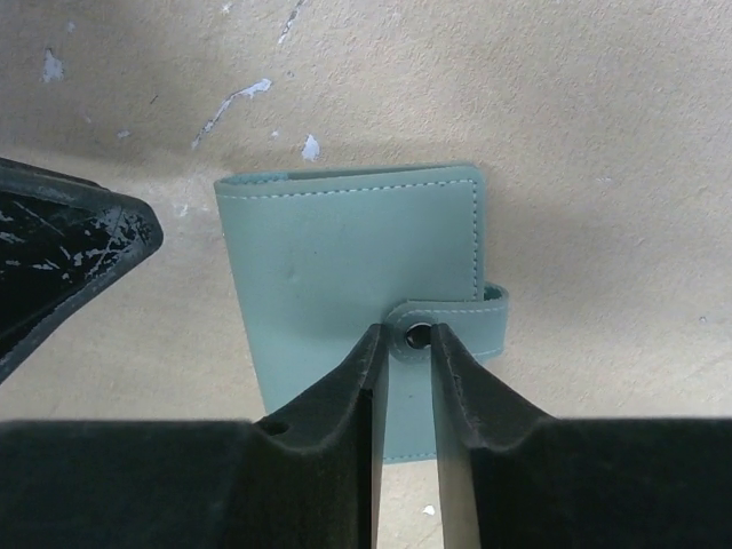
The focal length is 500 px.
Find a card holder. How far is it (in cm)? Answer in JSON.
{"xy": [356, 240], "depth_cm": 14.3}
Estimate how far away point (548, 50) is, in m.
0.139
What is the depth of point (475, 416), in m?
0.080
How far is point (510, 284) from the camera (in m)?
0.172
